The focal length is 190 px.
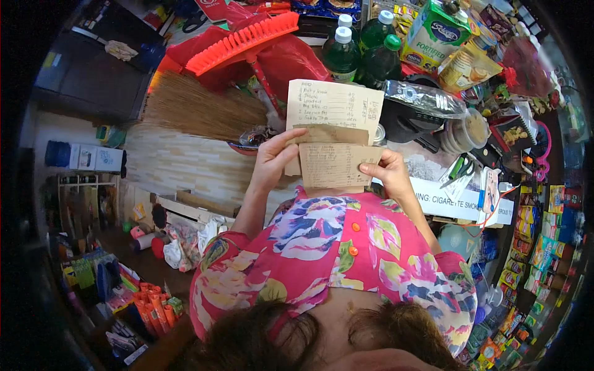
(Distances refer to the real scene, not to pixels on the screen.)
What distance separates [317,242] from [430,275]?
0.550 ft

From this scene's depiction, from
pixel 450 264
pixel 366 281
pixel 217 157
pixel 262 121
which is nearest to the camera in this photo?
pixel 366 281

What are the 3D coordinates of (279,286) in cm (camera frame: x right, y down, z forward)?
(-3.1, 11.0, 18.2)

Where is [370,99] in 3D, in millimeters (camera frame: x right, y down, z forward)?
(103, -139, 276)

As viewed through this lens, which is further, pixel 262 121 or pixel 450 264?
pixel 262 121

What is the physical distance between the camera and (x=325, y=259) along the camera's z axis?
21.9 cm

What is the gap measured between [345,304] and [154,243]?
133.9 centimetres

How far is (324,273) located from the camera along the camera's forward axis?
202 mm

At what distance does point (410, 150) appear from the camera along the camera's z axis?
1.760ft

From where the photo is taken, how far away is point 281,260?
211mm

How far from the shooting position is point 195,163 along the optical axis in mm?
1228

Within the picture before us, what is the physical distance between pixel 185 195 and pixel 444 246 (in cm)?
166.9

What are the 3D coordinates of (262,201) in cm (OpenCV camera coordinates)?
(-8.6, 3.3, 35.1)

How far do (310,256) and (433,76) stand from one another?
0.51 meters

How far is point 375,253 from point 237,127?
788 millimetres

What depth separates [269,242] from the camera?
244mm

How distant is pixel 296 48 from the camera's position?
358mm

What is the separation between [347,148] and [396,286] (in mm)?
220

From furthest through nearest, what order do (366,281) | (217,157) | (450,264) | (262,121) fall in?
(217,157) > (262,121) > (450,264) > (366,281)

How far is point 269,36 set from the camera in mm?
307

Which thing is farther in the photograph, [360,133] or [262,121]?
[262,121]

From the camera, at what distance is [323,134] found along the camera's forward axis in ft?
1.01
